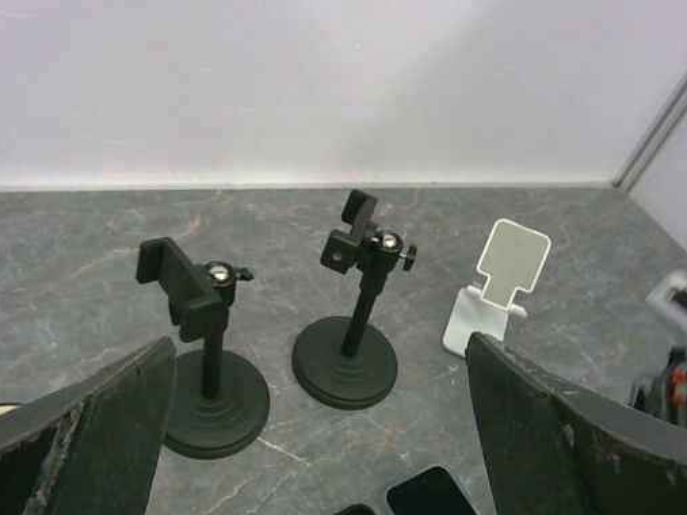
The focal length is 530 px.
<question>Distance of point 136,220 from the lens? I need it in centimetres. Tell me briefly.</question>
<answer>Looks like 65.4 cm.</answer>
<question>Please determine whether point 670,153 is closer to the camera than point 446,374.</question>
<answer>no</answer>
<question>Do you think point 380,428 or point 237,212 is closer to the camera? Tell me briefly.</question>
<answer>Should be point 380,428.</answer>
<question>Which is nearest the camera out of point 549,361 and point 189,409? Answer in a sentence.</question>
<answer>That's point 189,409.</answer>
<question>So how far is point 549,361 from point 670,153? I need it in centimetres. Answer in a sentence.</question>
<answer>The distance is about 54.5 cm.</answer>
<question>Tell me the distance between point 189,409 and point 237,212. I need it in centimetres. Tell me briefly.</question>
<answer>approx 31.2 cm</answer>
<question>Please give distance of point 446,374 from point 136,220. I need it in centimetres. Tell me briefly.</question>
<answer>About 41.6 cm.</answer>
